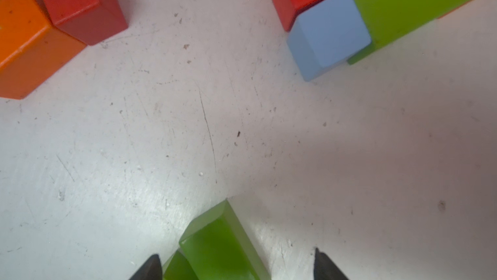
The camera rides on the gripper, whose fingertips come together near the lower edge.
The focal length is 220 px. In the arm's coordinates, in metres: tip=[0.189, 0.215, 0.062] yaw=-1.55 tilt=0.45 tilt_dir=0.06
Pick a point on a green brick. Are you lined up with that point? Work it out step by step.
Green brick: at (229, 270)
Spot straight below the gripper: (244, 227)
Offset right in the picture ≈ -0.008 m
Offset up in the picture ≈ -0.019 m
Picture right, in the arm's axes = (cos(yaw), sin(yaw)) = (cos(-1.55), sin(-1.55)) = (0.021, -1.000)
Picture up, in the arm's axes = (-sin(yaw), cos(yaw)) = (1.000, 0.021)
Move = offset right × picture right + offset up × picture up = -0.008 × (0.021, -1.000) + (-0.019) × (1.000, 0.021) = (-0.019, 0.008) m
Goal = tip + move = (0.189, 0.215) + (-0.019, 0.008) = (0.170, 0.223) m
Length of the move = √((-0.019)² + 0.008²) = 0.021 m
Lined up (within 0.02 m)? 0.021 ≥ 0.02, so no
